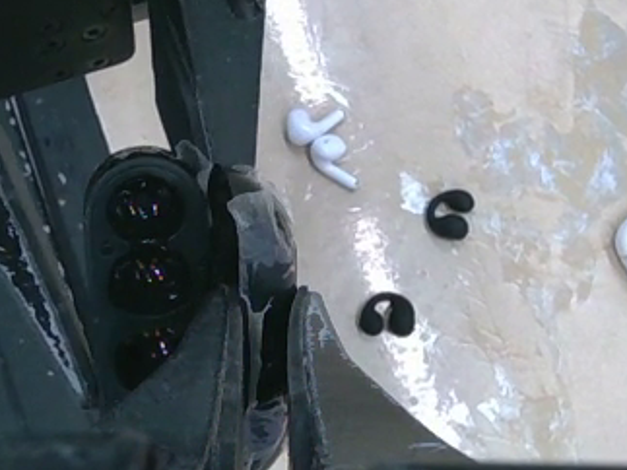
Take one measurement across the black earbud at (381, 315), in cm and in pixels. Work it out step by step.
Physical span ~ 2.7 cm
Edges: (360, 315), (414, 315)
Span in pixels = 414 - 360 = 54 px
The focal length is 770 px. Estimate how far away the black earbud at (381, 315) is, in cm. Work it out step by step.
Distance = focal length * physical span / span in pixels = 770 * 2.7 / 54 = 38.5 cm
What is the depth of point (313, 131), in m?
0.383
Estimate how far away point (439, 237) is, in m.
0.392
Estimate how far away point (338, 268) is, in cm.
38.8
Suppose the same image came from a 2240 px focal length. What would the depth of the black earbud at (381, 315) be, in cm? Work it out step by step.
Distance = focal length * physical span / span in pixels = 2240 * 2.7 / 54 = 112.0 cm
